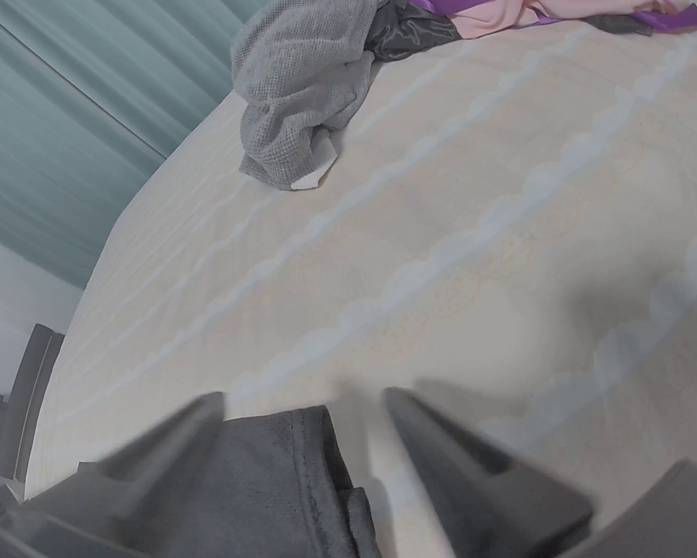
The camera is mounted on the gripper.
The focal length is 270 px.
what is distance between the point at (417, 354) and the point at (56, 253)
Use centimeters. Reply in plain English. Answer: The real-world distance between the point at (417, 354) and the point at (56, 253) is approximately 257.1 cm.
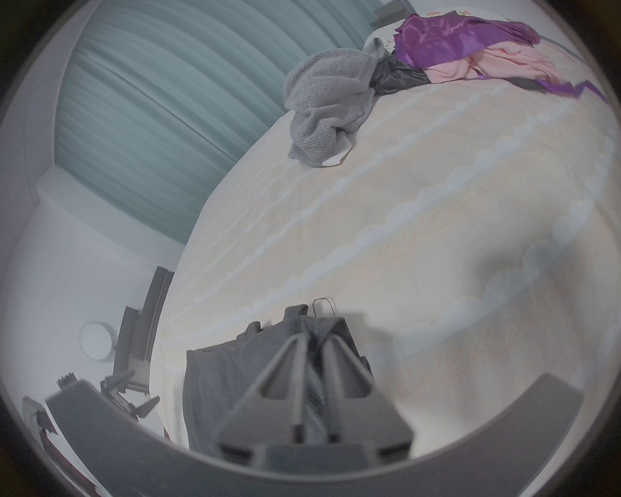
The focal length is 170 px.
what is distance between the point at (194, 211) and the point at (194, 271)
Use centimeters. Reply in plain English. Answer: The real-world distance between the point at (194, 211) and the point at (194, 271) is approximately 167.8 cm.
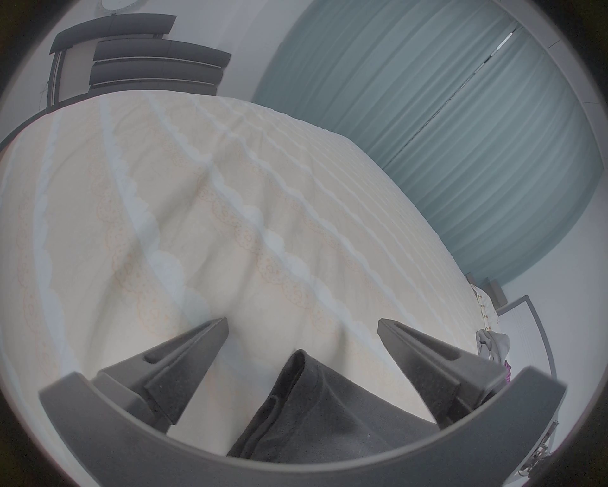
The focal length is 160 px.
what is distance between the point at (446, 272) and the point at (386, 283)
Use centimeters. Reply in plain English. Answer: The real-world distance between the point at (446, 272) and the point at (386, 283) is approximately 49.8 cm.
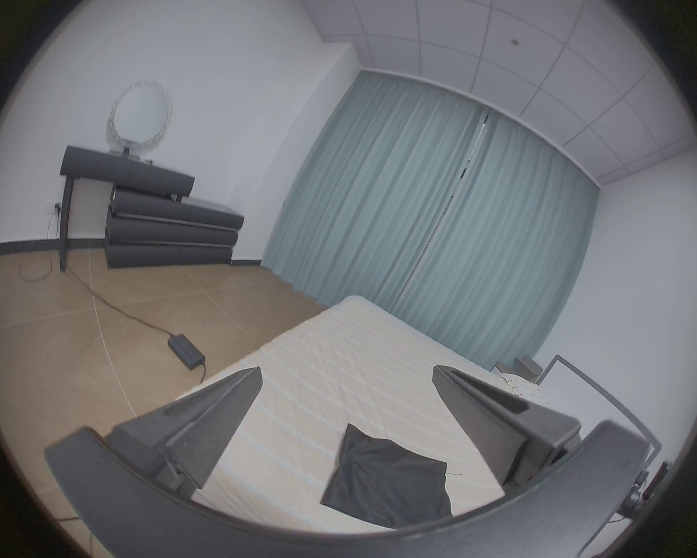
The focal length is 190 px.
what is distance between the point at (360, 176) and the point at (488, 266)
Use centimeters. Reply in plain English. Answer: The real-world distance between the point at (360, 176) and the point at (488, 266) is approximately 155.0 cm.
